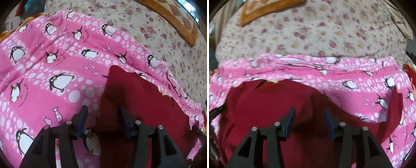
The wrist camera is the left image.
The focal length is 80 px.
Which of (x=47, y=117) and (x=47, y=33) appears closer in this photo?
(x=47, y=117)

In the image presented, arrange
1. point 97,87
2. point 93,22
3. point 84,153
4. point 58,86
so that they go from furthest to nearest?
point 93,22, point 97,87, point 58,86, point 84,153

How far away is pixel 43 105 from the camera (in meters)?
0.10

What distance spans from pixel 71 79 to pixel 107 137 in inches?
4.63

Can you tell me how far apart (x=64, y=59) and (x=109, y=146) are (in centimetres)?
22.0

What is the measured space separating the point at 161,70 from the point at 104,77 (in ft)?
0.71

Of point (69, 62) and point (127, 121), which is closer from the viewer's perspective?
point (127, 121)

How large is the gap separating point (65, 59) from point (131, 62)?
0.684 ft

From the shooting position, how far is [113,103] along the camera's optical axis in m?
0.13

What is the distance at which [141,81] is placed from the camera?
0.21 m

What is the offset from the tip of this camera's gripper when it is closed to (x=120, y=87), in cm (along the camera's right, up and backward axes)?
(3.1, 3.4, -1.4)

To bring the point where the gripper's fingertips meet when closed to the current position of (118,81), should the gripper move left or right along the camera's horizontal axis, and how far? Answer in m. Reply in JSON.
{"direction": "right", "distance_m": 0.030}

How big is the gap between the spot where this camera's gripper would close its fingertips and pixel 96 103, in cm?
1.4

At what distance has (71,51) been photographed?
0.713ft

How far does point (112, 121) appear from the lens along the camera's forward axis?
10.5 cm

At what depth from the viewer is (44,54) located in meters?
0.17

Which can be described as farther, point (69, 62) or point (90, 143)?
point (69, 62)

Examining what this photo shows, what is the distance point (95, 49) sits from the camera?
0.809 feet

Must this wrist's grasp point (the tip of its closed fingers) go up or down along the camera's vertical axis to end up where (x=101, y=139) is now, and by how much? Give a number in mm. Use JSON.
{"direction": "down", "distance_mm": 41}

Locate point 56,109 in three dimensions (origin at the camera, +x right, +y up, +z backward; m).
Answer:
(-0.072, -0.034, -0.103)

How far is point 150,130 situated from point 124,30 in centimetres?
31.1

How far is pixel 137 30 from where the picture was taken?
22.8 cm

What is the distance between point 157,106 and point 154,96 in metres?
0.03

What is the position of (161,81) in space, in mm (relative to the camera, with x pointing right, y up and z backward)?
(228, 20, -253)

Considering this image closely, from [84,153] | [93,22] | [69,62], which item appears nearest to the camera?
[84,153]

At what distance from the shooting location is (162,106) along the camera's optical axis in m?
0.16

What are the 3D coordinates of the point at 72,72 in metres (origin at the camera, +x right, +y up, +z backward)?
(-0.064, 0.030, -0.158)
